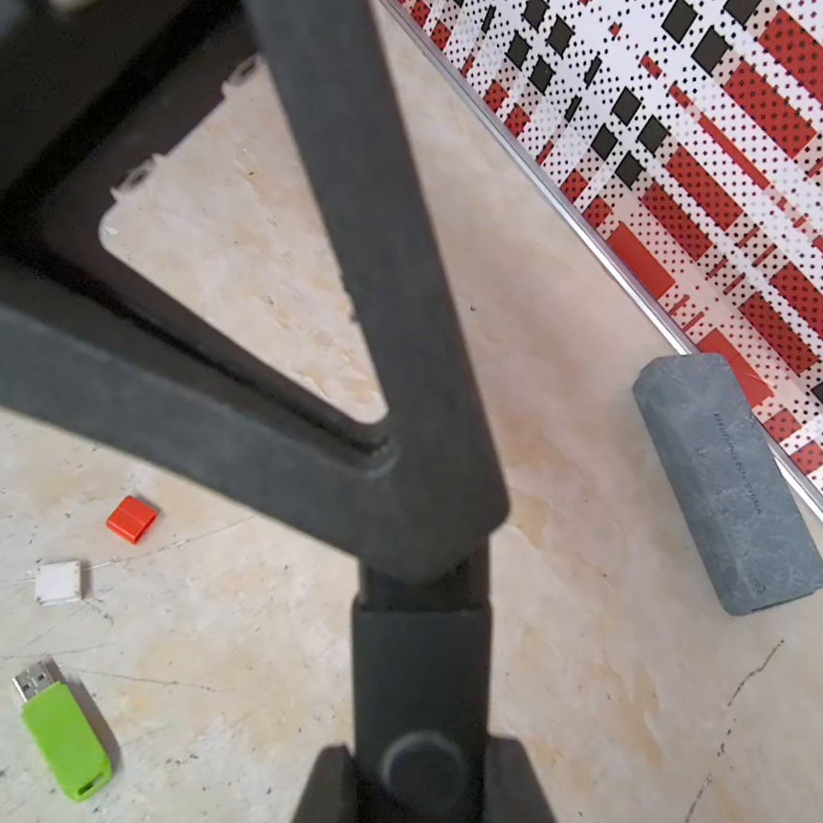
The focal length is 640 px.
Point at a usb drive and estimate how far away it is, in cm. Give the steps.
Pixel: (59, 729)
Opposite edges: (27, 669), (95, 790)
Size in the image = √((95 - 27)² + (790 - 669)²) = 139 px
Actual size ≈ 5.6 cm
Depth = focal length · actual size / size in the image = 640 · 5.6 / 139 = 25.8 cm
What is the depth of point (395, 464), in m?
0.069
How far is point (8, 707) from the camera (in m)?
0.270
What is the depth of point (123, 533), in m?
0.309
